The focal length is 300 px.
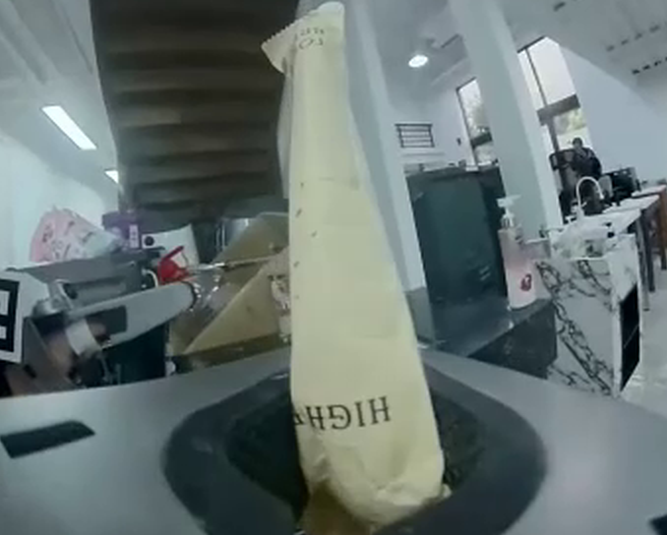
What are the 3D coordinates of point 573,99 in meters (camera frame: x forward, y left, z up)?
(4.794, -5.530, 3.617)

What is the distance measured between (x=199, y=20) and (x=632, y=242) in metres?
2.832

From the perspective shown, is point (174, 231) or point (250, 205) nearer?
point (174, 231)

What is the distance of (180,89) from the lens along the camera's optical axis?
5.777 ft

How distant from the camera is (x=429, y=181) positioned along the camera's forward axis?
1.435 metres

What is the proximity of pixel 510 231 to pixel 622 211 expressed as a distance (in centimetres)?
236.7

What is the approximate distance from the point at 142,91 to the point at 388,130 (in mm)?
1765

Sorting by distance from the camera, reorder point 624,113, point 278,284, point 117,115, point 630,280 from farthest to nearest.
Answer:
point 624,113
point 117,115
point 630,280
point 278,284

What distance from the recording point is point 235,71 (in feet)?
6.057

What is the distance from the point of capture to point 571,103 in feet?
16.012

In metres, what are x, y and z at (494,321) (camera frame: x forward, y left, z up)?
(0.606, -0.346, -0.130)

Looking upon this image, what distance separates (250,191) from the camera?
2814 millimetres

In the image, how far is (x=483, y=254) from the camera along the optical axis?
62.94 inches

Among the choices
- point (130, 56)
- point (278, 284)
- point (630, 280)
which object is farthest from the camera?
point (130, 56)

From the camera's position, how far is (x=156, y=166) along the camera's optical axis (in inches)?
90.93

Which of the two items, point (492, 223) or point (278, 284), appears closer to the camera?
point (278, 284)

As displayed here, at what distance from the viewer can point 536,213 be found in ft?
4.875

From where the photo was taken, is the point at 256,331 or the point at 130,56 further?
the point at 130,56

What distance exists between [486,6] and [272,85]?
165.3cm

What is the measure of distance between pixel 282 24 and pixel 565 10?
303.4 cm

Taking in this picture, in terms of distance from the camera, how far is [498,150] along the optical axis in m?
1.577

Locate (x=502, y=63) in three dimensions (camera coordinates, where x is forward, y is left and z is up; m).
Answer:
(1.335, -1.018, 1.190)

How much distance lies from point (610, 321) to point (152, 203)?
10.746 ft
